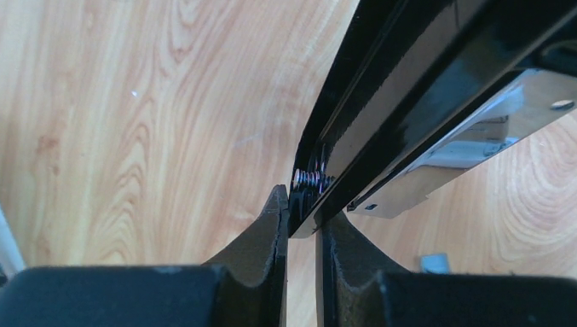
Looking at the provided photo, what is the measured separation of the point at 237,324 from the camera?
3.6 centimetres

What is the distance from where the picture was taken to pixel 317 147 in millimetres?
114

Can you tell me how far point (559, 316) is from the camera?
3.1 cm

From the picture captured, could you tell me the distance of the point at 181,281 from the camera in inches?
1.35

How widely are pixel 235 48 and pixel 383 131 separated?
0.508 ft

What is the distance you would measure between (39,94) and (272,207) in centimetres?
24.2

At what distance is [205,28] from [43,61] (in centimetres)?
13.9

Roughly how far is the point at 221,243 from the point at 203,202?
0.028 meters

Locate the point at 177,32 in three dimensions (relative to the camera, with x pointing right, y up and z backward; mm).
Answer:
(-64, 76, -215)

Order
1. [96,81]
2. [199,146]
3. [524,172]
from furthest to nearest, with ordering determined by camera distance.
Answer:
[96,81], [199,146], [524,172]

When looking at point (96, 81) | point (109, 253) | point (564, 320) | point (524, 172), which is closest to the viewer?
point (564, 320)

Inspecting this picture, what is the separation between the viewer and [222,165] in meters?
0.223

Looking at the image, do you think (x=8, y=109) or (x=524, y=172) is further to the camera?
(x=8, y=109)

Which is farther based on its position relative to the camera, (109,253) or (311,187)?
(109,253)

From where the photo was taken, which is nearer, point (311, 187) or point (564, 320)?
point (564, 320)

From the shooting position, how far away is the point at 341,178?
0.287 feet

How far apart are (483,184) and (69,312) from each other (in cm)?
17.2

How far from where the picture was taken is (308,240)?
0.691 ft

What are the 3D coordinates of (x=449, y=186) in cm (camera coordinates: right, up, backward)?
(7.7, -1.1, -17.1)

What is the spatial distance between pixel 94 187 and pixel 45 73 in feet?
0.286

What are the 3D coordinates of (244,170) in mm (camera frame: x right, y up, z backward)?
(-25, -4, -217)

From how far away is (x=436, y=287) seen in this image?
0.108ft

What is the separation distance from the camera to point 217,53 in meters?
0.207
